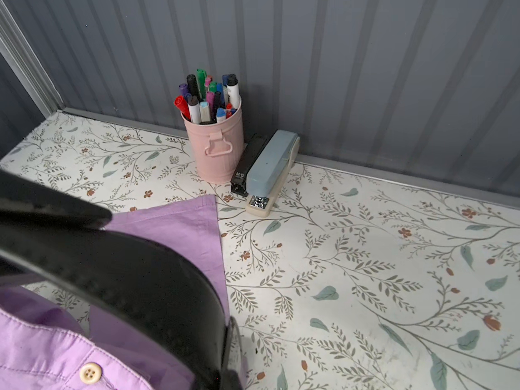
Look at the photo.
Query: From the wrist camera's view, which side of the button at (91,373) faces away from the gripper: left or right?
A) right B) left
Result: B
Query: Which way does the blue-grey stapler slide in the picture if it's pulled away from the button at (91,373), right or left?
A) right B) left
Result: A
Query: If the gripper slid straight sideways into the blue-grey stapler, which side of the blue-grey stapler, as the camera sees it, would take the hit, right or left?
A) right B) left
Result: B
Query: To make 'the blue-grey stapler is ___ the camera than the button at (91,373)' true, which would you put in the blank, farther from or closer to?
A) closer to B) farther from
Result: B
